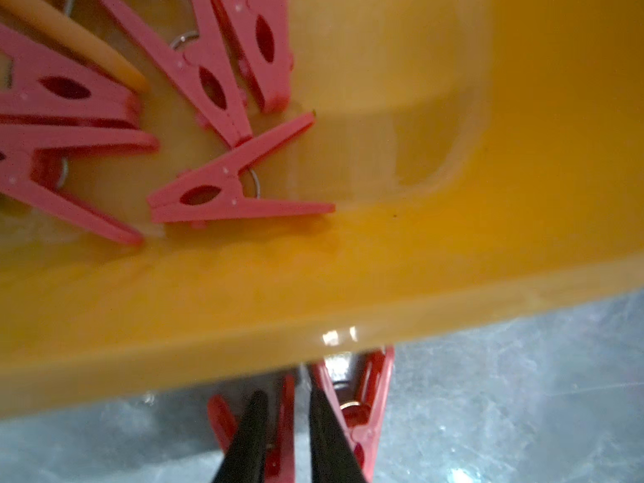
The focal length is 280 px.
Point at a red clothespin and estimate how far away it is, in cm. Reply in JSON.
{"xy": [195, 67], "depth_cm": 7.9}
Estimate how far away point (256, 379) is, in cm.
10.4
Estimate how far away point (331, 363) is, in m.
0.106
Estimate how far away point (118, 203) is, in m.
0.087
